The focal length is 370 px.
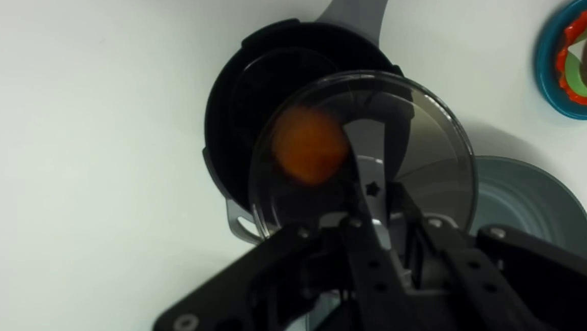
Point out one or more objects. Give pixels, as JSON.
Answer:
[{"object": "black pot", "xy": [235, 97]}]

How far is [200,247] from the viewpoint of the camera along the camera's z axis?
302 mm

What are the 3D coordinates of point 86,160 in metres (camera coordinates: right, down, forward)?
(-0.148, -0.004, 0.271)

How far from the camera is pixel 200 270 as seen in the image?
0.307m

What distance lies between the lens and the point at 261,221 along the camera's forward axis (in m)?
0.190

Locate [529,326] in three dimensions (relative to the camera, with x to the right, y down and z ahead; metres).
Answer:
(0.047, 0.032, 0.074)

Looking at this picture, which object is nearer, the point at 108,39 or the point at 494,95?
the point at 108,39

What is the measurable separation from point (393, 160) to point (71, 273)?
26.0 cm

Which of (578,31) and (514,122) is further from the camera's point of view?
(514,122)

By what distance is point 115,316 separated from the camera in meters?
0.308

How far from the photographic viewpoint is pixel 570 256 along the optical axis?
106mm

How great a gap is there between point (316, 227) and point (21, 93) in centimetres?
23.9

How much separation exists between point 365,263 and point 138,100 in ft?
0.727

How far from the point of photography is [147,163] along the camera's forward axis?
27.8 centimetres

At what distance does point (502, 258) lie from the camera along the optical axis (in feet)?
0.365

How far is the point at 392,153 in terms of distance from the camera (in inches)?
7.30

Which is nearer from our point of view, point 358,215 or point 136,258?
point 358,215

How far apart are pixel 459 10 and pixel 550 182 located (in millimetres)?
151
